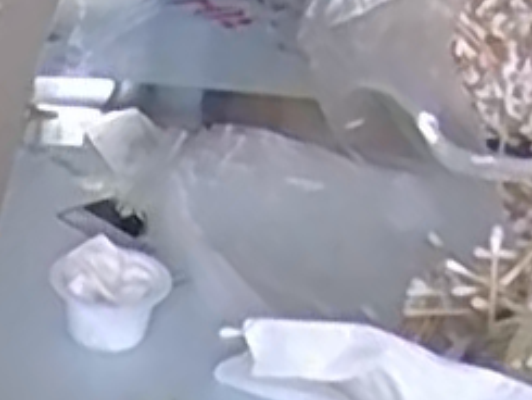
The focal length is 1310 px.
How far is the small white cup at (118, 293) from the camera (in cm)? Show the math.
Edges: (52, 263), (150, 321)
True size ≈ 5.1 cm
Size in pixels = √((150 − 52)² + (321 − 263)²) = 114 px
Distance = focal length × true size / size in pixels = 1310 × 5.1 / 114 = 58.6 cm
